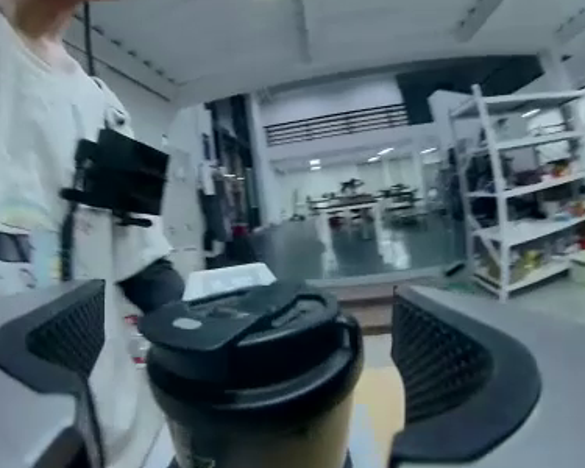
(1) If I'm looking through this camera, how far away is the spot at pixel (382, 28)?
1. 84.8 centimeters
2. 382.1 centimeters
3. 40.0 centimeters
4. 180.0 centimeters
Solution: 4
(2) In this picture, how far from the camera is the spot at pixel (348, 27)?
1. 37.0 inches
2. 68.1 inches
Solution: 2
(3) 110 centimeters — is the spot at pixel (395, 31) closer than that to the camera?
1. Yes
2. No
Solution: 2
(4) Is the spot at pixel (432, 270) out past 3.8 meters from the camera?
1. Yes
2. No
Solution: 2
